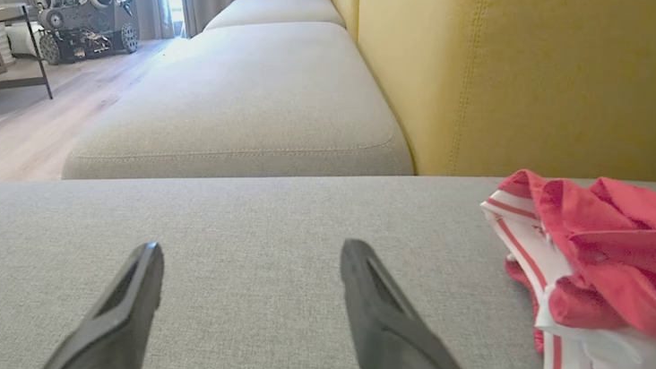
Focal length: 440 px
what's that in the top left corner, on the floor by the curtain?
It looks like a dark wheeled vehicle or robot with chunky tires.
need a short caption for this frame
Gripper over a grey couch seat
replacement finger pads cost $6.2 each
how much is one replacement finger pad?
$6.2 each
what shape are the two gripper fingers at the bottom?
They're long and tapered, narrowing toward rounded tips.
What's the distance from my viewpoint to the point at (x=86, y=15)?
308.7 cm or so.
